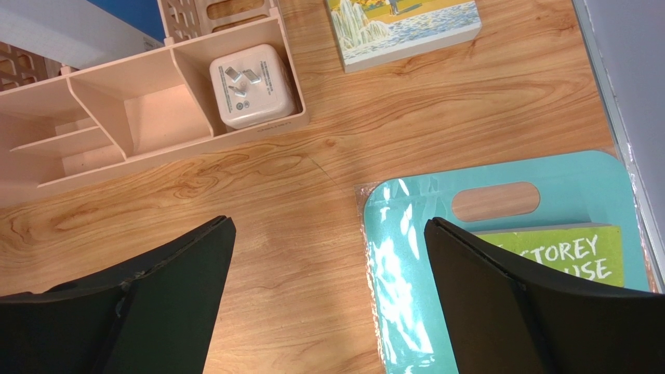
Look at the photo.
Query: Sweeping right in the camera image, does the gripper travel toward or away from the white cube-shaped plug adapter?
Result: away from
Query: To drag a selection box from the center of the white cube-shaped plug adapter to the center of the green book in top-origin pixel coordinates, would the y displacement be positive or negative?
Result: positive
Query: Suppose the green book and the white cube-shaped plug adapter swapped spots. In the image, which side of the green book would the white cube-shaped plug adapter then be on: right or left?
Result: right
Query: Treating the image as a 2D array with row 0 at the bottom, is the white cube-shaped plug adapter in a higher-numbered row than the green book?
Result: yes
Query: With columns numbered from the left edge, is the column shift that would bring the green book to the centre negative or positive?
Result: negative
